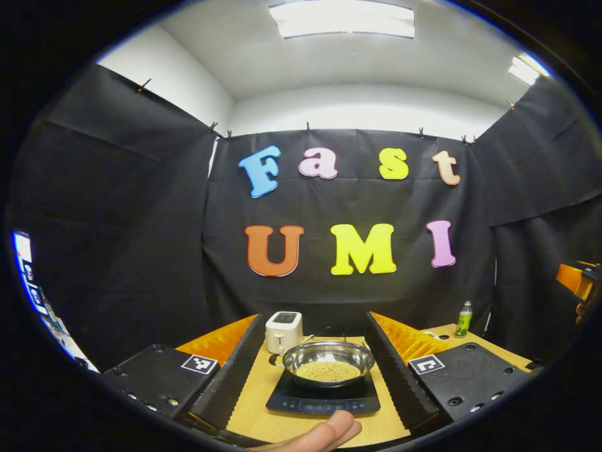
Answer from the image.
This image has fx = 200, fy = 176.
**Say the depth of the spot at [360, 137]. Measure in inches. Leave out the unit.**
43.5

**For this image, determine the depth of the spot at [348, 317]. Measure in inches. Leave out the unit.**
36.3

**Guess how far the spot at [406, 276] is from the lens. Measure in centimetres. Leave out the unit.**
92.4

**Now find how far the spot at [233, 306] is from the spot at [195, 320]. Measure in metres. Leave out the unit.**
0.245

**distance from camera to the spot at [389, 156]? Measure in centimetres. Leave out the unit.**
106.4

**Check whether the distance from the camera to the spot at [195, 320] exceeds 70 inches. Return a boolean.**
False

